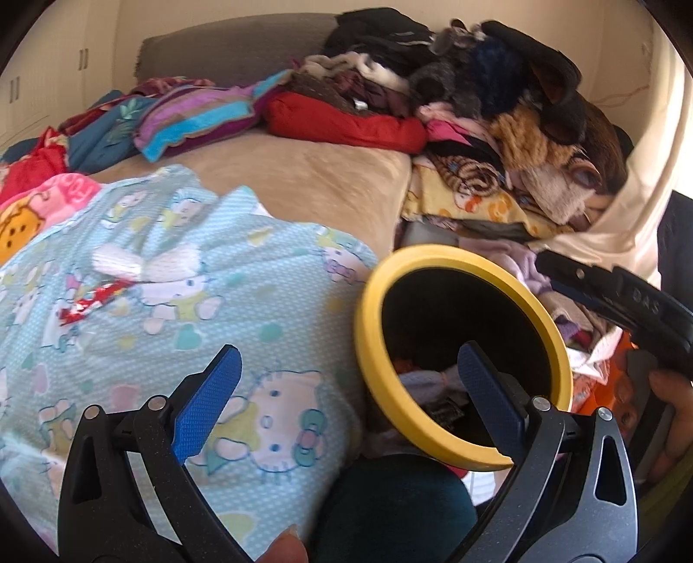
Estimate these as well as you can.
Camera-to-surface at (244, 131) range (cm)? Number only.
73.1
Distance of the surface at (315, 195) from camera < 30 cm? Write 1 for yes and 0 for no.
0
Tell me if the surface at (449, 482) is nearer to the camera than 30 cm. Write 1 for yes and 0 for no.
1
